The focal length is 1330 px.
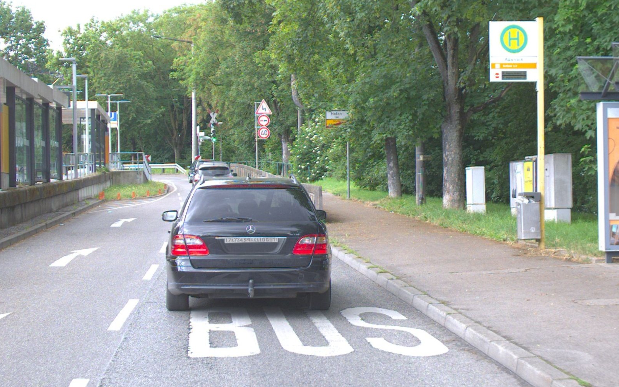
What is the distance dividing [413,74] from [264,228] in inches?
760

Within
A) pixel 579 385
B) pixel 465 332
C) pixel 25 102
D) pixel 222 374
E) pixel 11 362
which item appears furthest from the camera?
pixel 25 102

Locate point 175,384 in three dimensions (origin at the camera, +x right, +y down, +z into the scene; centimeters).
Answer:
(-99, 140, 975)

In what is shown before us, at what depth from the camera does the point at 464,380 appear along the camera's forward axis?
32.7 feet

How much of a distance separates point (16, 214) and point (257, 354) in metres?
18.8

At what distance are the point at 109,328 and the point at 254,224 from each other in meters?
1.74

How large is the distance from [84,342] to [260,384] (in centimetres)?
281

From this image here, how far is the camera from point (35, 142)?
109 ft

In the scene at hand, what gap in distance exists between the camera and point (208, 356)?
11.2 m

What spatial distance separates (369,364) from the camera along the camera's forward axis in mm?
10869

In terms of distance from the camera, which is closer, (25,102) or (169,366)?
(169,366)

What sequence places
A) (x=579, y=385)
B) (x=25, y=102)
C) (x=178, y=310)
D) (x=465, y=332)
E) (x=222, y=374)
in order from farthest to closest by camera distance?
(x=25, y=102) > (x=178, y=310) > (x=465, y=332) > (x=222, y=374) > (x=579, y=385)

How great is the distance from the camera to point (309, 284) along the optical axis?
13.1 meters

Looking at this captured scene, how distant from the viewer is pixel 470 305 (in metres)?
14.2

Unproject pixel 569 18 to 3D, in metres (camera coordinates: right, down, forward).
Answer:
(4.31, -2.88, 22.06)

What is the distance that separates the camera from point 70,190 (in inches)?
1519

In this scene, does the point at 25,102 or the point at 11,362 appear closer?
the point at 11,362

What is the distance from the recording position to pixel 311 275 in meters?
13.2

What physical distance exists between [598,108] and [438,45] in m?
13.8

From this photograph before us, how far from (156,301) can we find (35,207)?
16.7m

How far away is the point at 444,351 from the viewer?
461 inches

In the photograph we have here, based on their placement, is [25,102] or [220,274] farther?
[25,102]

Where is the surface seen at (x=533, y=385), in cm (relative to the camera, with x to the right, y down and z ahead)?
(166, 142, 986)
